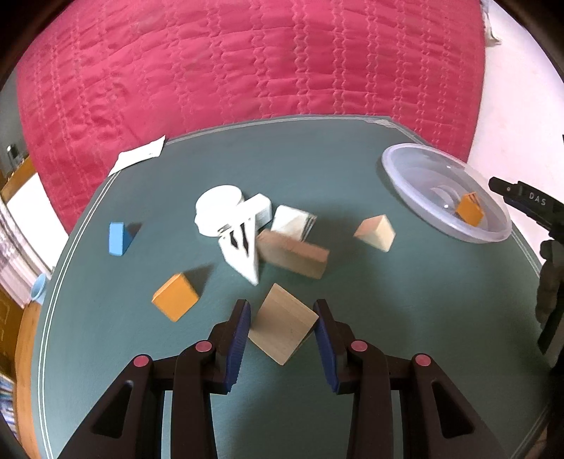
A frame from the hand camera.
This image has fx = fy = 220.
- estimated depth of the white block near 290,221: 19.7 centimetres
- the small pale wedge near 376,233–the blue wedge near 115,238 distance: 29.0 centimetres
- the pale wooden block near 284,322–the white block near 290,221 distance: 11.0 centimetres
